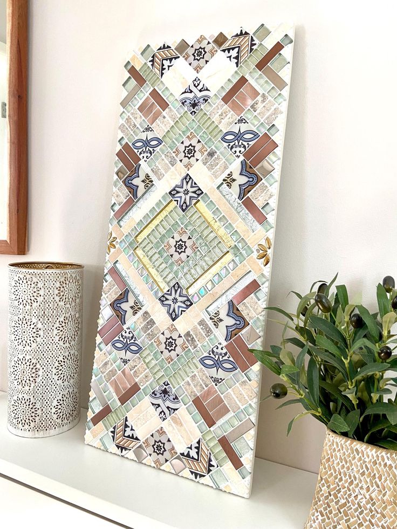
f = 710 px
What's the camera depth reading for the brown glass tile at (230,452)?
[a] 92.5 centimeters [b] 59.1 centimeters

[a]

Give me the depth of the white cylindrical lantern at (44,348).
[a] 66.9 centimeters [b] 43.3 centimeters [c] 103.4 centimeters

[c]

how far away is the white cylindrical lantern at (44,348) from the brown glass tile at (230,452)
[a] 19.5 centimeters [b] 31.3 centimeters

[b]

Camera-to-pixel (375,269) range?
[a] 55.1 centimeters [b] 154.5 centimeters [c] 92.3 centimeters [d] 258.8 centimeters

[c]

Quick one: pixel (130,344) or pixel (362,329), which is farther out from the camera?
[a] pixel (130,344) [b] pixel (362,329)

[a]

Give an estimate of the distance between pixel (362,329) and pixel (161,404).
[a] 31.4 centimeters [b] 16.0 centimeters

[a]

